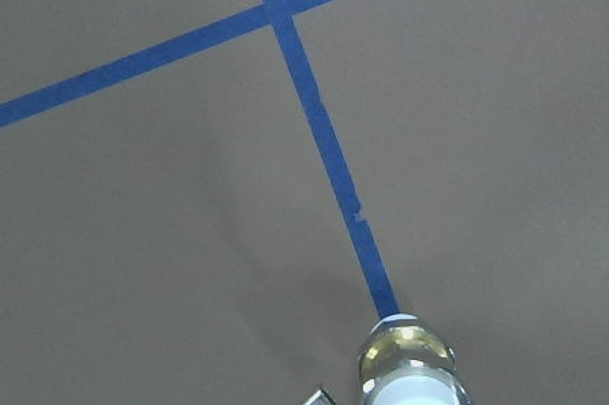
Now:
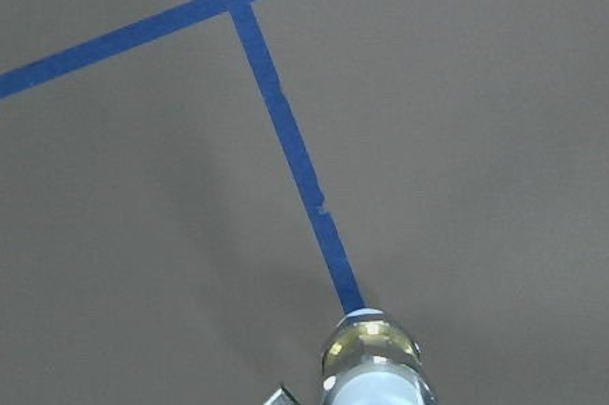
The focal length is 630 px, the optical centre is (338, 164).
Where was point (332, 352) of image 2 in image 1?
[368, 356]
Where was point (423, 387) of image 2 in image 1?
[460, 391]
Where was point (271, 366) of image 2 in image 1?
[307, 368]
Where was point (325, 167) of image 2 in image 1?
[363, 175]
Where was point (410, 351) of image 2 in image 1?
[445, 355]
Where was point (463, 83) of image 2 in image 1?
[498, 95]
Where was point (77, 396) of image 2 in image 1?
[121, 393]
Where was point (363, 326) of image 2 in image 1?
[399, 331]
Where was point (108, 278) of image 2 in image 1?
[153, 281]
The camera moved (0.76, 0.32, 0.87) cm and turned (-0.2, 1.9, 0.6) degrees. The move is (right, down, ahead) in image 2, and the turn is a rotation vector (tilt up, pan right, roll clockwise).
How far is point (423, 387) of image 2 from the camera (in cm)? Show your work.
In image 1: (460, 391)
Lens distortion: small
With the camera's turn undone = (460, 391) rotated by (0.2, -1.9, -0.6) degrees = (441, 386)
Shift in x = 441 - 423 = 18 px
Pixels from centre = 441 - 338 = 103 px
Depth = (focal length × move right - pixels from centre × move ahead) / shift = (630 × 0.76 - 103 × 0.87) / 18 = (478.8 - 89.61) / 18 = 389.19 / 18 = 21.6 cm
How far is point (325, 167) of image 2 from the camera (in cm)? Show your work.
In image 1: (363, 175)
Lens distortion: small
With the camera's turn undone = (363, 175) rotated by (0.2, -1.9, -0.6) degrees = (342, 173)
Shift in x = 342 - 325 = 17 px
Pixels from centre = 342 - 338 = 4 px
Depth = (focal length × move right - pixels from centre × move ahead) / shift = (630 × 0.76 - 4 × 0.87) / 17 = (478.8 - 3.48) / 17 = 475.32 / 17 = 28.0 cm
